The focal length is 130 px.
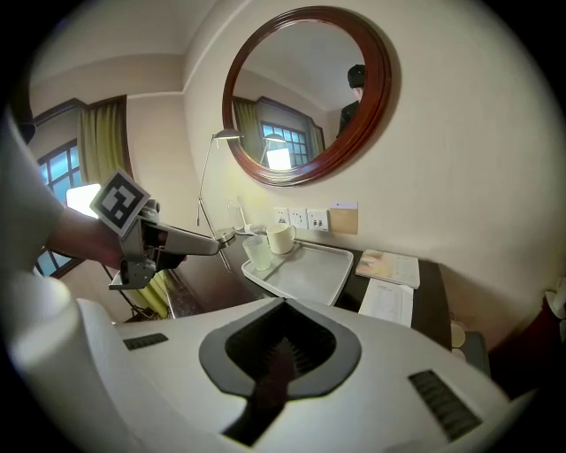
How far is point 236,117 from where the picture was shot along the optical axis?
1.831 ft

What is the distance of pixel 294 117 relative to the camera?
1.271 ft

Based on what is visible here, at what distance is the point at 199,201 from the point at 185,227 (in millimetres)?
646

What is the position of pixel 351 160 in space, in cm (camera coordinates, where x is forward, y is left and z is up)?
(35.5, -20.5, 21.1)

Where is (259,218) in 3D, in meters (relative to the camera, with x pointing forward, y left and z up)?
(0.762, 0.146, 0.062)

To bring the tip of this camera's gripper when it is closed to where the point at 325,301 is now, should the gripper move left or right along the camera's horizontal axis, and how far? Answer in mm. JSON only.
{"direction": "right", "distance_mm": 101}

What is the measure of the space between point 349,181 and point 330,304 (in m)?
0.356

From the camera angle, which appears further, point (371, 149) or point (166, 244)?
point (371, 149)

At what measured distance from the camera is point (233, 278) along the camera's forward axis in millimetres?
433

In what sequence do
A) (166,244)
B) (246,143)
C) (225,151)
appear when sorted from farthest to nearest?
(225,151)
(246,143)
(166,244)

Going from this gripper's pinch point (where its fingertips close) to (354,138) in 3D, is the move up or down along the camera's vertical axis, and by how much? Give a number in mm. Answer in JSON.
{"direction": "up", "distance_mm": 306}

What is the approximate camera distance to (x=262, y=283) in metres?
0.365

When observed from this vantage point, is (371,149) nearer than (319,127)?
Yes

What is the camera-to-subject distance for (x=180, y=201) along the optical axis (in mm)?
1061

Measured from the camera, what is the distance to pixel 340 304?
10.77 inches

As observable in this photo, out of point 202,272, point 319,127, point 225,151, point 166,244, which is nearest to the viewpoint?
point 166,244

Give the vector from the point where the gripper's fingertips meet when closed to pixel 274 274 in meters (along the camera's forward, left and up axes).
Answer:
(0.292, 0.024, -0.086)

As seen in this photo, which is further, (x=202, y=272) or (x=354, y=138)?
(x=202, y=272)

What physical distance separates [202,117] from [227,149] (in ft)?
1.509

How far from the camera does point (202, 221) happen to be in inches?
49.11

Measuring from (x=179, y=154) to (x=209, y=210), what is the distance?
0.629 m

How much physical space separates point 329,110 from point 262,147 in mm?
322

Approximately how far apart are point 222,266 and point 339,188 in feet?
1.763

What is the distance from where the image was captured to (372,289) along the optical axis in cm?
28.2

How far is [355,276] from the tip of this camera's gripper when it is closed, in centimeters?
32.1

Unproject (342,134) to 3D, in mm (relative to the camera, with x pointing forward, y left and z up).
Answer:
(319, -168, 277)

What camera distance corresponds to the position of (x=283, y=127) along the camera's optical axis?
43.2 cm
